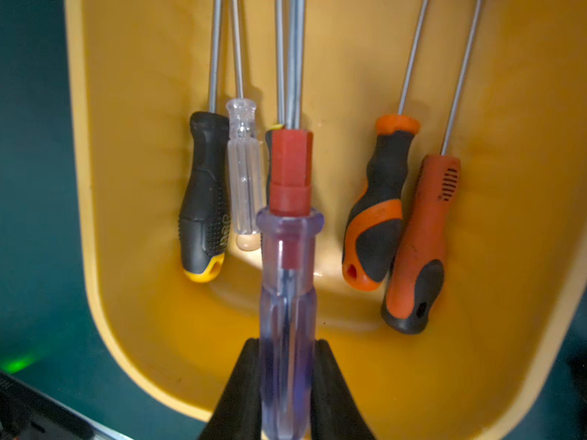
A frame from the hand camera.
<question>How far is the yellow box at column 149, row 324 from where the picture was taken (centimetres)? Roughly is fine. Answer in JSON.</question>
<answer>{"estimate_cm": 11}</answer>
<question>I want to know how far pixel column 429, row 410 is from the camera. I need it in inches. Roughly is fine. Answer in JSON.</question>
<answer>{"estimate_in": 4}</answer>
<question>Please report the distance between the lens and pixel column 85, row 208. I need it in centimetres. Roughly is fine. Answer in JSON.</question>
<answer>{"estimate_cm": 8}</answer>
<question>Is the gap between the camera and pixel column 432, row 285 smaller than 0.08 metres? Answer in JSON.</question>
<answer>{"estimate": false}</answer>
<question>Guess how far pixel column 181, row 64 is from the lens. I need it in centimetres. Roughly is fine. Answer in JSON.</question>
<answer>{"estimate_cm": 11}</answer>
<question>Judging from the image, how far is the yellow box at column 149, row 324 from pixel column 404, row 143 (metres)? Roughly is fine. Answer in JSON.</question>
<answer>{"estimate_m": 0.14}</answer>
